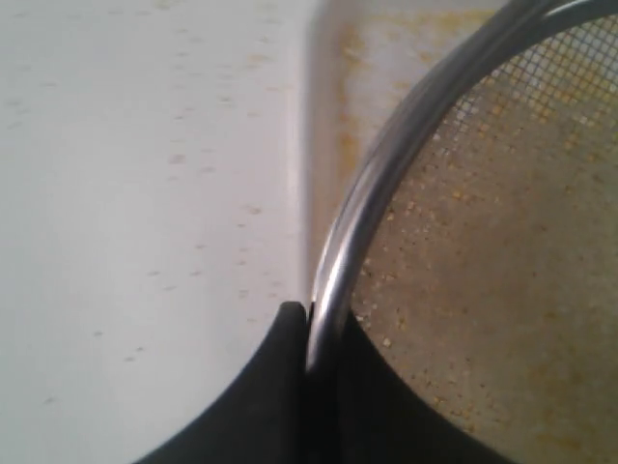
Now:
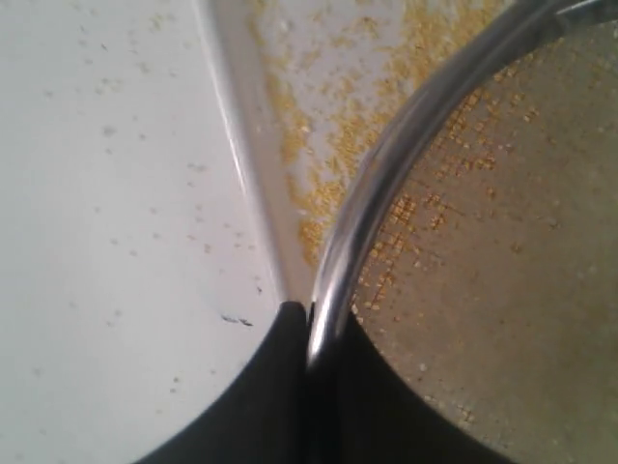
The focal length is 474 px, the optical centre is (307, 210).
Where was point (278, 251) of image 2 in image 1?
hidden
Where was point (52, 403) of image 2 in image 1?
[49, 439]
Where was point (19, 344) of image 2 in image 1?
[25, 375]
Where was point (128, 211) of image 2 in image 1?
[155, 252]
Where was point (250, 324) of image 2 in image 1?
hidden
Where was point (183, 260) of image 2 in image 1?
[202, 308]
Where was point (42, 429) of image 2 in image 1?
out of view
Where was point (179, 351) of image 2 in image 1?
[184, 400]
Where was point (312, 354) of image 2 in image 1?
moved
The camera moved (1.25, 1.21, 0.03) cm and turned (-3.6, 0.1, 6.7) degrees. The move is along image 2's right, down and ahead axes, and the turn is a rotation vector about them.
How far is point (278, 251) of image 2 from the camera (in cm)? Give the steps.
Same point in image 1: hidden, so can't triangulate
Estimated depth ≈ 20.2 cm
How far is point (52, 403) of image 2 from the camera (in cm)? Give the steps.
Same point in image 1: (49, 439)
Lens distortion: small
With the camera's turn undone = (49, 439) rotated by (3.6, -0.1, -6.7) degrees = (82, 431)
Parallax in x = 82 - 52 = 30 px
Pixels from centre = 82 - 307 = -225 px
Depth = (focal length * move right - pixels from centre * move ahead) / parallax = (474 * 1.25 - (-225) * 0.03) / 30 = (592.5 - (-6.75)) / 30 = 599.25 / 30 = 20.0 cm
